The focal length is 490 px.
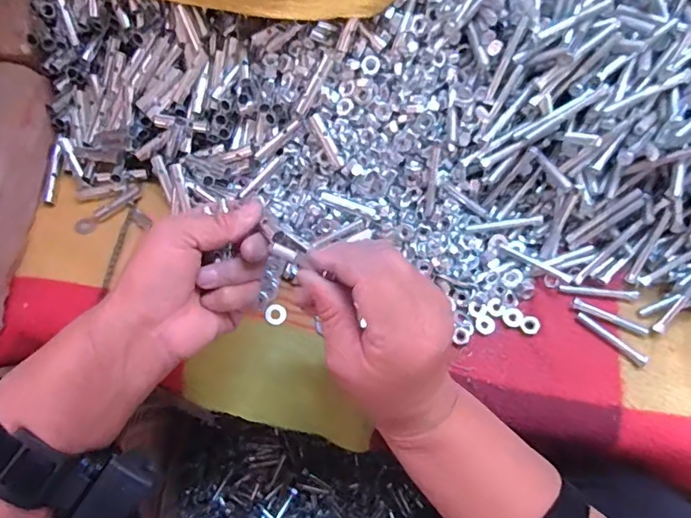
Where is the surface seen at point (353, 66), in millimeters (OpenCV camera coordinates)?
(4, -142, 385)

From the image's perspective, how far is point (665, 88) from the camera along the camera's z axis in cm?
35.8

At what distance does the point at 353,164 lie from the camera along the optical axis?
0.391 meters

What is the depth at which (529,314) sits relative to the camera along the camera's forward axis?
0.395m

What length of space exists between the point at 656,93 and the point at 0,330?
1.692 feet

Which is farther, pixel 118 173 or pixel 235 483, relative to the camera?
pixel 235 483

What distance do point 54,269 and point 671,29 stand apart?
0.499 metres

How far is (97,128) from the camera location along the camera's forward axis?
42.6 cm

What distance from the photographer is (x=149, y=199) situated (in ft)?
1.404

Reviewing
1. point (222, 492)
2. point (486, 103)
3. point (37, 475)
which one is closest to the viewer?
point (37, 475)

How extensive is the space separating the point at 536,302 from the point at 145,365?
0.295 metres

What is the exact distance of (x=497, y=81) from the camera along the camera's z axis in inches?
14.86

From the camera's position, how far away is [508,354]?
0.383 metres

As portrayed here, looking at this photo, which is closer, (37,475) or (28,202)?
(37,475)

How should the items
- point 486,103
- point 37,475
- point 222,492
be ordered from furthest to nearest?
point 222,492 → point 486,103 → point 37,475

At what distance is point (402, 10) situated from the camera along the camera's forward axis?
1.222 feet

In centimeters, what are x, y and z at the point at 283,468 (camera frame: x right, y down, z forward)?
(-8.5, 28.8, 63.9)

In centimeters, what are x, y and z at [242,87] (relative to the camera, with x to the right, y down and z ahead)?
(-8.4, -13.5, 40.0)

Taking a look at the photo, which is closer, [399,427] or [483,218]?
[399,427]

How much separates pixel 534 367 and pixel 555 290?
0.067 meters

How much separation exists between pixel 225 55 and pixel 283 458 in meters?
0.500

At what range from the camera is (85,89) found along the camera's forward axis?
0.429 metres

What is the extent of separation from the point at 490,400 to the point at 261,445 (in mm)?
404
